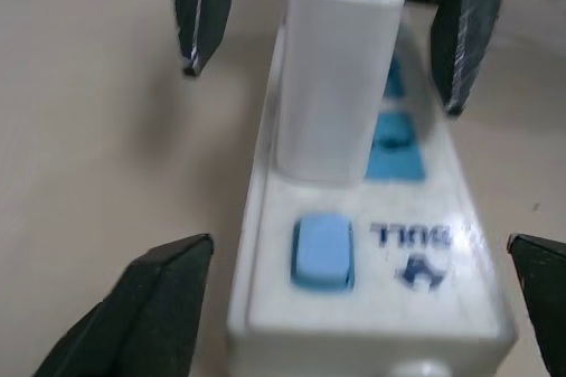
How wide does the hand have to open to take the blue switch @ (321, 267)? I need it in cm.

The blue switch @ (321, 267): about 1.3 centimetres.

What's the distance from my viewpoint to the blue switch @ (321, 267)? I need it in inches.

It's 3.6 inches away.

